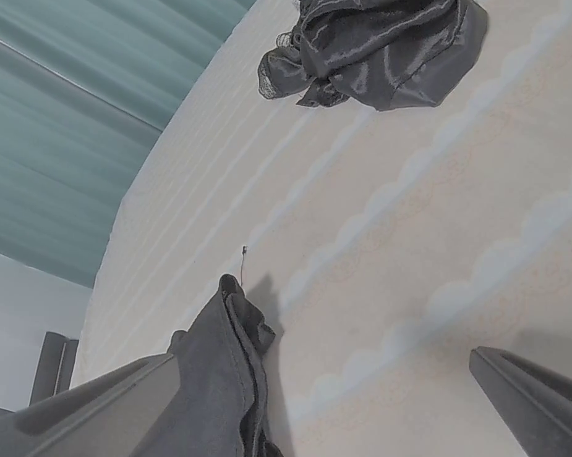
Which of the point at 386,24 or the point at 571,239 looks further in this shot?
the point at 386,24

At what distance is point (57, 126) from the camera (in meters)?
1.56

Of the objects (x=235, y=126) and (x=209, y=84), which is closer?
(x=235, y=126)

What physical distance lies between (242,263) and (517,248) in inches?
9.12

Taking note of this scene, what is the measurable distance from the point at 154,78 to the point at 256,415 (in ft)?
5.61

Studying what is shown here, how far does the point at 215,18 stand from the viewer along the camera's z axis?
1336mm

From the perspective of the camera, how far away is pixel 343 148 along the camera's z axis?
0.791 ft

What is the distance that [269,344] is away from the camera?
8.49 inches

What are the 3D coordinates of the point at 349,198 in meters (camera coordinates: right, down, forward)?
(0.043, -0.020, 0.214)

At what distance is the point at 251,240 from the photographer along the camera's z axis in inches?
11.88

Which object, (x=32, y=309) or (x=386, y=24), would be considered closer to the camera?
(x=386, y=24)

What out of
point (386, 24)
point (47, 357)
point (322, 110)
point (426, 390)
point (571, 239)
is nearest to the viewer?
point (571, 239)

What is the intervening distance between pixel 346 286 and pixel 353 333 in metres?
0.03

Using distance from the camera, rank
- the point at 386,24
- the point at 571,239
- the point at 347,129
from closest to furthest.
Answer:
1. the point at 571,239
2. the point at 386,24
3. the point at 347,129

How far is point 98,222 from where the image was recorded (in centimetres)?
206.3

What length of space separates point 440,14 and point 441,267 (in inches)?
6.20

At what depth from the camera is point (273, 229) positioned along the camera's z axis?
0.28m

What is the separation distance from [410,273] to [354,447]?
0.304ft

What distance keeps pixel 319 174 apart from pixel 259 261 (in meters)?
0.09

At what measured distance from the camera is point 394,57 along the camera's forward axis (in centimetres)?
19.4

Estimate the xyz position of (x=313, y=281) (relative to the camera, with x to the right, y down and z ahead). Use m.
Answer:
(0.018, 0.036, 0.213)

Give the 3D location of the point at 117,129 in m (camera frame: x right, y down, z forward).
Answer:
(-0.954, -0.537, 1.647)

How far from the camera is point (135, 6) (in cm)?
122.8
